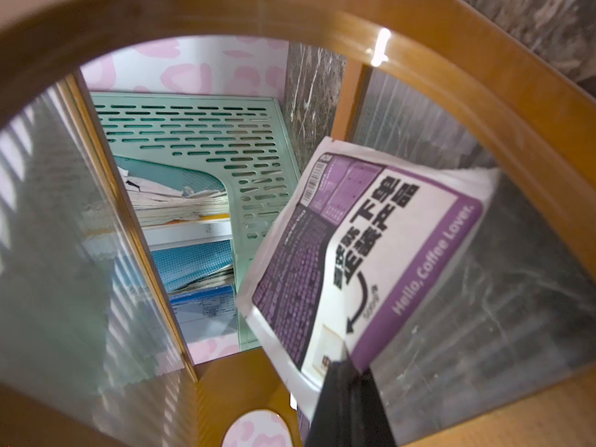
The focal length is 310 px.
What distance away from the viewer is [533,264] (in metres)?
0.100

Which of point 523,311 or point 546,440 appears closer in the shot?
point 546,440

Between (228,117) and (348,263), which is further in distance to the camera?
(228,117)

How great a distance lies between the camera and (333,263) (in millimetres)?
110

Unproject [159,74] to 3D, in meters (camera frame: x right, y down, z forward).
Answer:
(-0.177, -0.184, 0.426)

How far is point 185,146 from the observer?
1.301ft

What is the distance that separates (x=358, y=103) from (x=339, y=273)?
0.124 meters

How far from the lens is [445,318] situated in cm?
15.2

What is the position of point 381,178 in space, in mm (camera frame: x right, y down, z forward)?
(31, -15, 108)

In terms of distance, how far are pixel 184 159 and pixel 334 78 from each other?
8.42 inches

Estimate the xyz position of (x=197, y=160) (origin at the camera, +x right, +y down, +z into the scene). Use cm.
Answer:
(-11.5, -7.1, 38.6)

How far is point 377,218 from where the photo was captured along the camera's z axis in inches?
4.02

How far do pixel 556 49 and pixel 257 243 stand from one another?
0.285 m

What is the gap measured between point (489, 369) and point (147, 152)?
386 mm

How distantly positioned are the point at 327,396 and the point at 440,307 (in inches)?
3.95

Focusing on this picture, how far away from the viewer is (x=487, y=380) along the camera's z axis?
12.9cm

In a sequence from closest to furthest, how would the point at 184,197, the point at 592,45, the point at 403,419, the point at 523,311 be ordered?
the point at 592,45
the point at 523,311
the point at 403,419
the point at 184,197

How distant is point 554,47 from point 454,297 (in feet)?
0.346

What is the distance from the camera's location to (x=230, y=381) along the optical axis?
472 mm

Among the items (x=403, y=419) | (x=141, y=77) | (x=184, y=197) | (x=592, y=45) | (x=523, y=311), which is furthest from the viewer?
(x=141, y=77)

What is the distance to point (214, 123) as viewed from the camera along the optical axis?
425 mm

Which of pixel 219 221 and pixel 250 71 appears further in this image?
pixel 250 71

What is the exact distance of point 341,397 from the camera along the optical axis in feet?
0.259
